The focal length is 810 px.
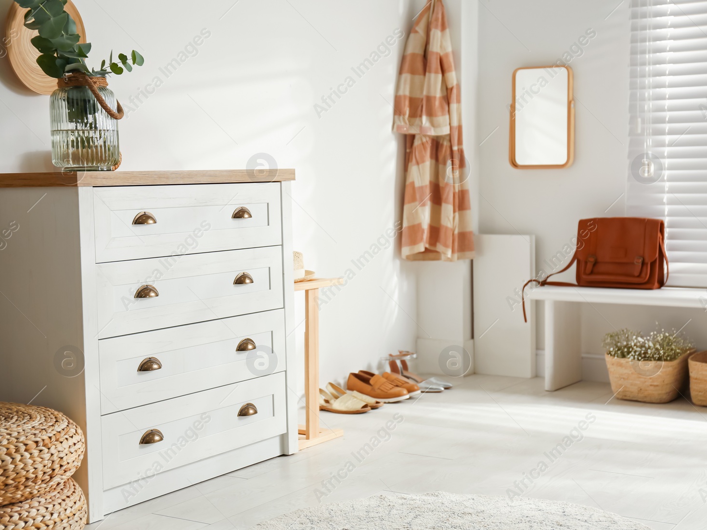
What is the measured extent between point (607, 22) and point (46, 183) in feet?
9.85

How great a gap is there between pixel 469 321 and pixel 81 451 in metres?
2.70

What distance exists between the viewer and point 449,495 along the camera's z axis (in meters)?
2.48

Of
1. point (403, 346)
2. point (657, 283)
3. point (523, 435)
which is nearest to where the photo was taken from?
point (523, 435)

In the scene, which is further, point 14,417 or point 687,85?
point 687,85

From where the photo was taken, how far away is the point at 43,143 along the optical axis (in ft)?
8.63

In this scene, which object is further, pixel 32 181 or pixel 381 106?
pixel 381 106

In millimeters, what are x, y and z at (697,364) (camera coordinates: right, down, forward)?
(1536, 446, 3600)

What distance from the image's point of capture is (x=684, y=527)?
87.9 inches

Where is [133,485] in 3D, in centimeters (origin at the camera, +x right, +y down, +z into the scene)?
(-67, 67, 247)

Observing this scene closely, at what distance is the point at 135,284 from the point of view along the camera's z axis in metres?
2.43

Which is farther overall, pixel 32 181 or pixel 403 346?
pixel 403 346

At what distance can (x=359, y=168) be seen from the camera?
4078 millimetres

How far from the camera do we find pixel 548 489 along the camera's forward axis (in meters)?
2.56

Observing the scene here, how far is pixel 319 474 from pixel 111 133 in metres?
1.30

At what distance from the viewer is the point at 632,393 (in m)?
3.75

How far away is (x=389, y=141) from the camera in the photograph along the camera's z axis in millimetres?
4296

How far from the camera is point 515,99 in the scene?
437cm

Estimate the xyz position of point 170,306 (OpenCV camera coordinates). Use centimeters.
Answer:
(-57, 13, 253)

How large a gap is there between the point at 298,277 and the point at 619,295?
1.58 metres

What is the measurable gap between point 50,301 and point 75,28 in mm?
796

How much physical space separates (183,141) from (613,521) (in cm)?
203

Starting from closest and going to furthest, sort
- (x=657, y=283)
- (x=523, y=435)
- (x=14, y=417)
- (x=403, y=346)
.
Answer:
(x=14, y=417), (x=523, y=435), (x=657, y=283), (x=403, y=346)
